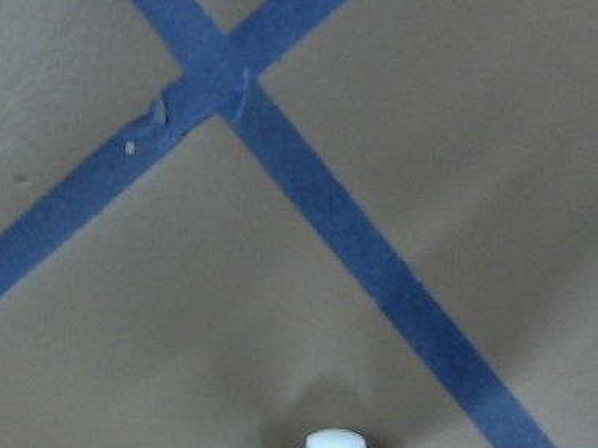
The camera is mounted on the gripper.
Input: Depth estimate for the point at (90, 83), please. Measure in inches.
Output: 5.8
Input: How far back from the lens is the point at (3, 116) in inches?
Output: 5.9
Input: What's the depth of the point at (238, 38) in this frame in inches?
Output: 5.7
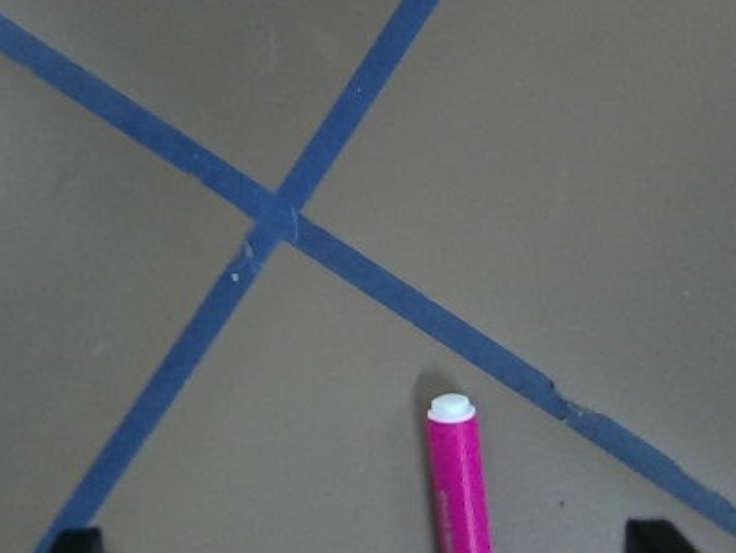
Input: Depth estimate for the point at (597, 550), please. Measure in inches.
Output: 11.6
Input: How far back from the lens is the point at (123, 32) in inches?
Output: 10.0
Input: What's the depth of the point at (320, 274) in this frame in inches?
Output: 10.6
